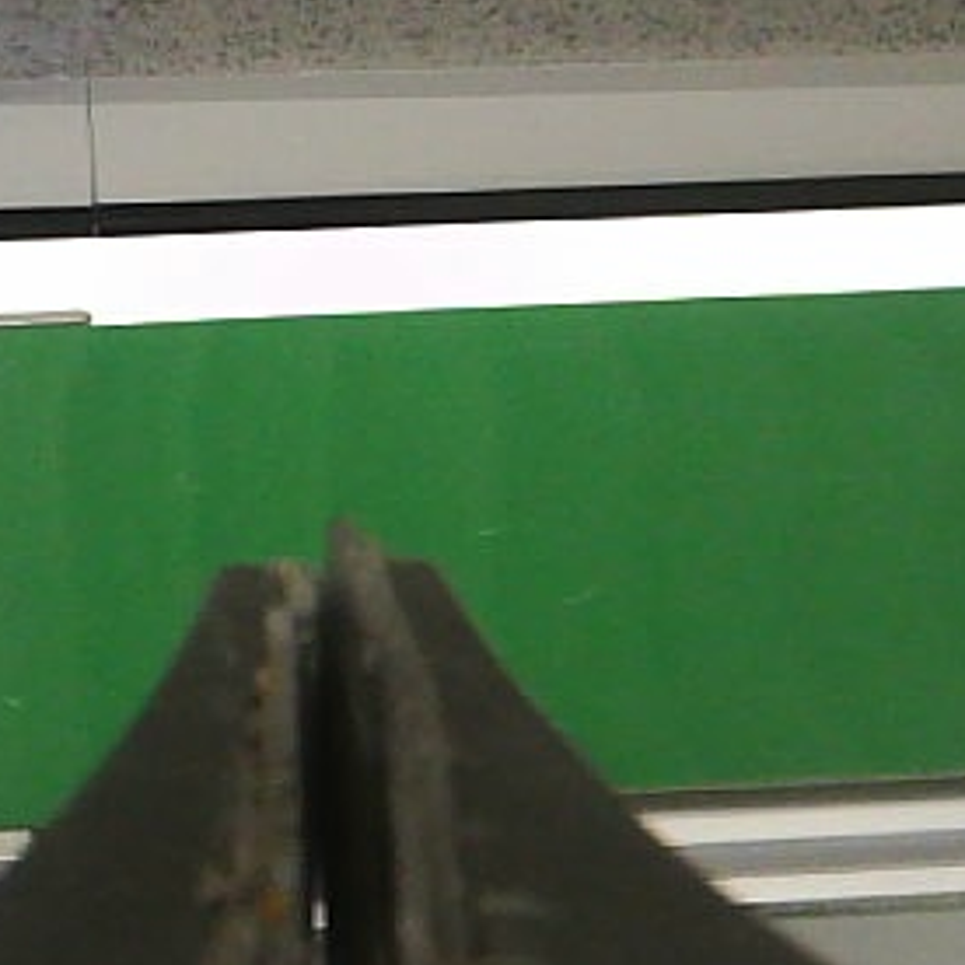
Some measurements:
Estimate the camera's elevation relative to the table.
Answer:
Around 25.4 centimeters
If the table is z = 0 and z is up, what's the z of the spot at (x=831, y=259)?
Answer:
Around 0.0 centimeters
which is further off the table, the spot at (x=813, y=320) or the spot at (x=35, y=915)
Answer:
The spot at (x=35, y=915)
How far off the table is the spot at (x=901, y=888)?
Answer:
Around 4.1 centimeters
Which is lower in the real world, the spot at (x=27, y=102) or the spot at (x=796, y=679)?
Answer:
The spot at (x=27, y=102)
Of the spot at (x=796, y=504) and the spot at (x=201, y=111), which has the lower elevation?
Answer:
The spot at (x=201, y=111)
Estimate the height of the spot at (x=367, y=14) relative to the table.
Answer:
Around 7.1 centimeters
